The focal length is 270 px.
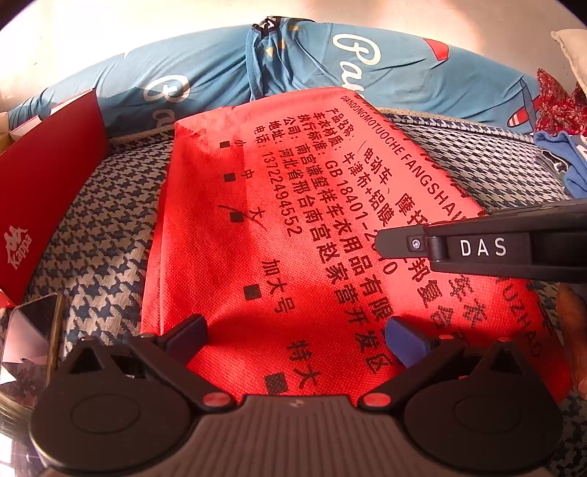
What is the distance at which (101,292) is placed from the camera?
17.1 centimetres

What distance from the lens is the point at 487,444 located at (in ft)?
0.116

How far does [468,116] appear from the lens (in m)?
0.417

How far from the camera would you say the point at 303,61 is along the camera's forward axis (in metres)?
0.356

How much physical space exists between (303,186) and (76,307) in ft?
0.686

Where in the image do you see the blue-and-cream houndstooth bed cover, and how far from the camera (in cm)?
[103, 235], 21.9 cm

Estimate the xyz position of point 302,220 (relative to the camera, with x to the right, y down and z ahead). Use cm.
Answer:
(0.5, -2.4, 19.2)

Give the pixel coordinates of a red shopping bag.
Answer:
[279, 228]

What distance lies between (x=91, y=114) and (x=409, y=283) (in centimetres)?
46.6

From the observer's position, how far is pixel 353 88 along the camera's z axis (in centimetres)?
38.6

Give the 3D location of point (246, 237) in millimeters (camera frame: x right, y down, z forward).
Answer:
(-34, -11, 187)

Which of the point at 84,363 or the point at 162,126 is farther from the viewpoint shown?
the point at 162,126

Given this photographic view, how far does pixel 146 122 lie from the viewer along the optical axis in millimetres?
367

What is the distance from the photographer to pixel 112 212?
243 millimetres

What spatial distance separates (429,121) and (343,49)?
7.59 inches

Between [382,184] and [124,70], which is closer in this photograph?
[382,184]

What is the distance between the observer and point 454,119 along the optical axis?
15.81 inches

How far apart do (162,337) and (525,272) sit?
5.25 inches

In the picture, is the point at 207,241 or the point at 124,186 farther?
the point at 124,186
